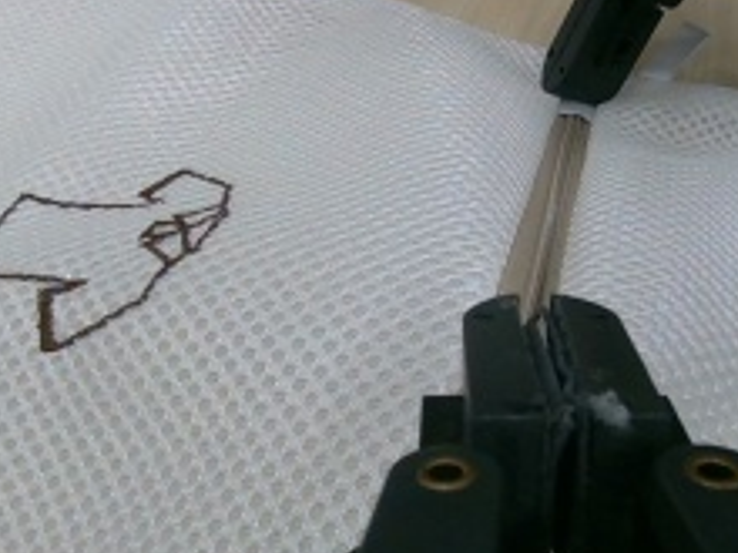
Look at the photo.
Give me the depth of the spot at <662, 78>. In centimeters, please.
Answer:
About 24.7 centimeters.
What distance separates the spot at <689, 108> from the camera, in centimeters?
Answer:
About 23.3 centimeters.
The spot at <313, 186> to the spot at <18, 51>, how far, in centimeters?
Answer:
About 11.6 centimeters.
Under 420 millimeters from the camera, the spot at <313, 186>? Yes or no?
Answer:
Yes.
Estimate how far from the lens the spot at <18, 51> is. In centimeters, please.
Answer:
About 26.6 centimeters.
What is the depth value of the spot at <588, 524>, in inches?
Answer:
About 3.0 inches.
